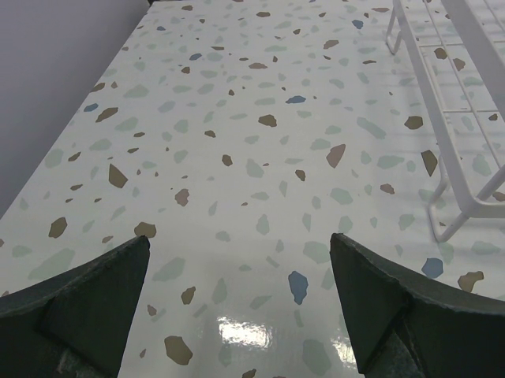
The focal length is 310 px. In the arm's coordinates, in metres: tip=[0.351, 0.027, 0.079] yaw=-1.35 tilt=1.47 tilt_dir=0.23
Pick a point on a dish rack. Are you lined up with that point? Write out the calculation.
Dish rack: pixel (476, 39)
Spot straight below the gripper: (257, 289)
Error right in the image ≈ 0.130 m
Error up in the image ≈ 0.091 m
Image right, in the arm's axes = (cos(yaw), sin(yaw)) = (cos(-1.35), sin(-1.35)) = (0.219, -0.976)
Image up, in the arm's axes = (-sin(yaw), cos(yaw)) = (0.976, 0.219)
Move = error right × image right + error up × image up = 0.130 × (0.219, -0.976) + 0.091 × (0.976, 0.219) = (0.117, -0.107) m
Target = tip + move = (0.351, 0.027) + (0.117, -0.107) = (0.468, -0.080) m
Distance to move = √(0.117² + (-0.107)²) = 0.159 m
Lined up (within 0.02 m)? 0.159 ≥ 0.02, so no
